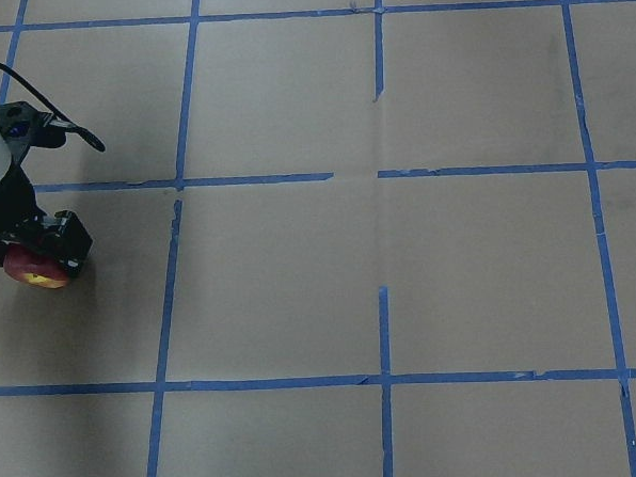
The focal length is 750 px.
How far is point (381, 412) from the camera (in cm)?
77.0
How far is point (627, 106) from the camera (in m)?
0.90
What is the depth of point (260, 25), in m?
0.98
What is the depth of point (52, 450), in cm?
77.4
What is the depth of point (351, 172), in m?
0.88
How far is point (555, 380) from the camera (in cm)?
77.5
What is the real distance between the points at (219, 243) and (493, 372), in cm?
33.9
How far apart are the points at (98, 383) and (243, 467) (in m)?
0.18
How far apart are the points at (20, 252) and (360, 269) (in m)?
0.36
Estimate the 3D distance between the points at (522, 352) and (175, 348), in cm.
37.3
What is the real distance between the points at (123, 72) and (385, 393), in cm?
52.7
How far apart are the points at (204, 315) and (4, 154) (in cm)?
27.2
